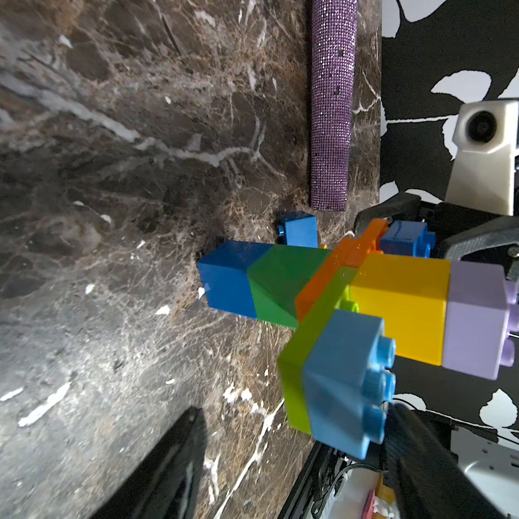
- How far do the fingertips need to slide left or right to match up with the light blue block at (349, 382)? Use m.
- Close to 0.018 meters right.
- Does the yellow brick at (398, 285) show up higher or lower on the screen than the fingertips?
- In the photo, the yellow brick at (398, 285) appears higher than the fingertips.
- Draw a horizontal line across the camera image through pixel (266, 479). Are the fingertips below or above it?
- In the camera image, the fingertips are above pixel (266, 479).
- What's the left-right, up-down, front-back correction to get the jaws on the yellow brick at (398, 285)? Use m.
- 0.047 meters right, 0.018 meters up and 0.045 meters forward to reach the yellow brick at (398, 285).
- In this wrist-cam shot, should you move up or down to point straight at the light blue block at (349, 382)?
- Shift up.
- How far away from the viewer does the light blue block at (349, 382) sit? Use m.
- Approximately 0.089 meters.
